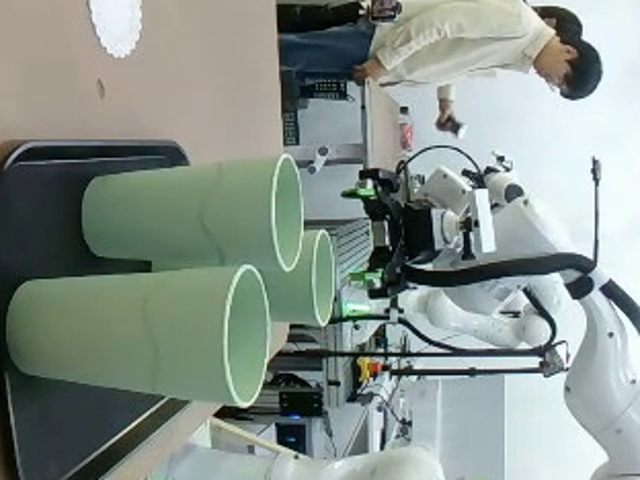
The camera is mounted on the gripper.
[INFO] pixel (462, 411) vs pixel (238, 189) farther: Pixel (462, 411)
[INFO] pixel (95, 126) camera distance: 0.599 m
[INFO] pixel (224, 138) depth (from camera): 0.964 m
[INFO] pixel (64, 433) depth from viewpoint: 0.531 m
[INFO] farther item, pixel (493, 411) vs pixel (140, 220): Pixel (493, 411)
